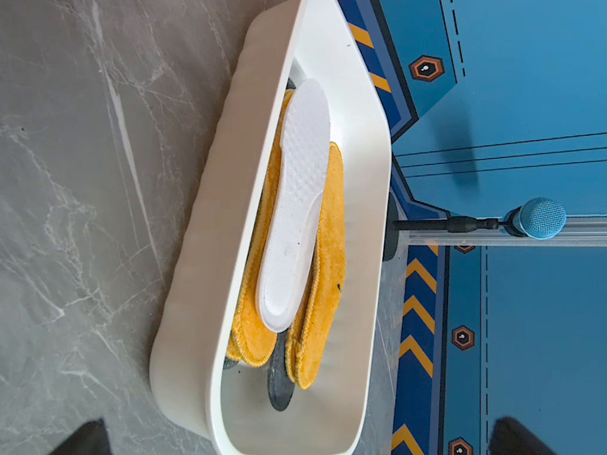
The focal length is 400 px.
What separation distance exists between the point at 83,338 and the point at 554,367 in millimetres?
794

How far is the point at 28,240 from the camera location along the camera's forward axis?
19.5 cm

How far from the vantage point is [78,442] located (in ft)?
0.274

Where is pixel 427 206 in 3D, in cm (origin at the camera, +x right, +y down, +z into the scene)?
(26.5, -4.4, 84.7)

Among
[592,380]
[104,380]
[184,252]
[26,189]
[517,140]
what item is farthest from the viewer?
[592,380]

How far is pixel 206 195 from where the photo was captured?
0.914 ft

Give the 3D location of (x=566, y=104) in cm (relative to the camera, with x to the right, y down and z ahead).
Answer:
(35.6, -15.7, 53.3)

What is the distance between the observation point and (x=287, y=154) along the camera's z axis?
31.9 centimetres

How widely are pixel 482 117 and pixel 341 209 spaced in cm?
30.2

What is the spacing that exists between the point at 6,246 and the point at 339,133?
0.362 meters

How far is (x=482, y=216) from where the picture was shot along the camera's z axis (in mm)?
841

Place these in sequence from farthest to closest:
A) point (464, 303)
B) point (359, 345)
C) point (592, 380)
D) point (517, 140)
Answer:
point (464, 303)
point (592, 380)
point (517, 140)
point (359, 345)

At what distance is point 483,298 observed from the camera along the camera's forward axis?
2.697 feet

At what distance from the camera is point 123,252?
24.2 centimetres

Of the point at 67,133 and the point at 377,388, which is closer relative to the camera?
the point at 67,133

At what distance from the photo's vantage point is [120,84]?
24.2cm

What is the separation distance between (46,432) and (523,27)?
550mm

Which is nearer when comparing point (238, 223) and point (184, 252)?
point (238, 223)

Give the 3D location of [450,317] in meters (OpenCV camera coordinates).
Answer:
(0.307, 0.174, 0.833)

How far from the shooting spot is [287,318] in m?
0.299

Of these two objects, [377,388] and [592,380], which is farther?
[592,380]

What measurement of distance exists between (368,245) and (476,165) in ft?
1.132

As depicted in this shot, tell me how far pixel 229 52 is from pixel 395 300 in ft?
1.789
